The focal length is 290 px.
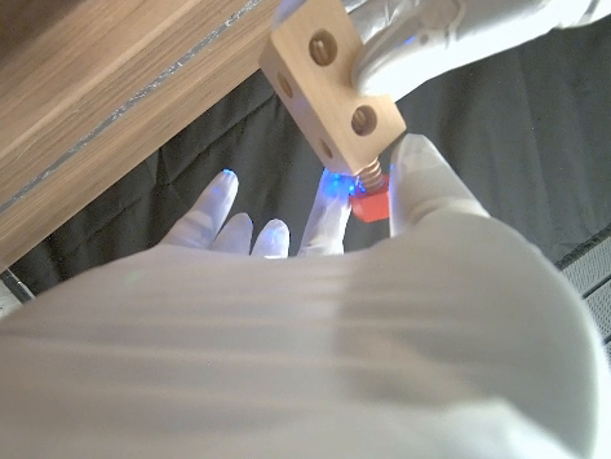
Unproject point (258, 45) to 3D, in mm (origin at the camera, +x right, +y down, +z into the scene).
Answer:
(-75, -263, 450)

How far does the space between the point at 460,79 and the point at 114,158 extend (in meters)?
0.706

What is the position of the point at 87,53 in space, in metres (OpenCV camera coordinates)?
(-0.158, -0.117, 0.197)

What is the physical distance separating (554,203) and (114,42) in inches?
38.52

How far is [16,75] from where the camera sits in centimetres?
16.7

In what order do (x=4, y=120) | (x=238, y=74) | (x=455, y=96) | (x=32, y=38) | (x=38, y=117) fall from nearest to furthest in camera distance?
(x=32, y=38), (x=4, y=120), (x=38, y=117), (x=238, y=74), (x=455, y=96)

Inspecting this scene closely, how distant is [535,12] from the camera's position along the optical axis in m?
0.105

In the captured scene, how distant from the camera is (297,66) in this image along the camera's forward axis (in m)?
0.111

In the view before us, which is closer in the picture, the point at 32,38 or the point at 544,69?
the point at 32,38

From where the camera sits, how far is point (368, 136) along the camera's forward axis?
0.123m

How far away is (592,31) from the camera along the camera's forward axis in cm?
71.7

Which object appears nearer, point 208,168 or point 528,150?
point 208,168

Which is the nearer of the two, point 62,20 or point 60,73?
point 62,20

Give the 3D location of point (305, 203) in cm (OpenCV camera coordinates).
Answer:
(-0.3, -5.2, 64.5)

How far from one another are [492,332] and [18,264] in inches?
30.65

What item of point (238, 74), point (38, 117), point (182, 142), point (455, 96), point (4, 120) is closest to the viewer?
point (4, 120)

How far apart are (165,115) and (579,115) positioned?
92.4cm

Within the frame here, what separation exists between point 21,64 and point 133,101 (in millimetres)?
150

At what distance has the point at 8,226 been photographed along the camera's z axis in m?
0.349

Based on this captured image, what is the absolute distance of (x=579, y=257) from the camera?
86.3 centimetres

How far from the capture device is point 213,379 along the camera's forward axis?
0.170 feet

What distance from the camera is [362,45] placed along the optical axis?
11.6 centimetres

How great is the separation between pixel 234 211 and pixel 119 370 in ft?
1.869
